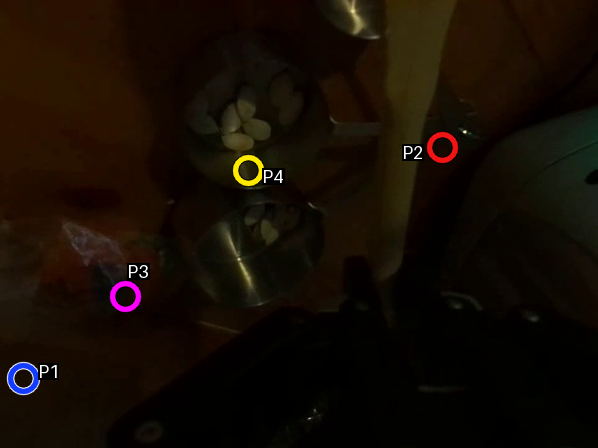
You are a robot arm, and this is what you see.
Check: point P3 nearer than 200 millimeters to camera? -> No
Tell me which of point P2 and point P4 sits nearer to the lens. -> Point P4
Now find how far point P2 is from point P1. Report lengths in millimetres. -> Approximately 289 millimeters
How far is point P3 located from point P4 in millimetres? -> Approximately 129 millimeters
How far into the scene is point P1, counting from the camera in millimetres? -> Approximately 261 millimeters
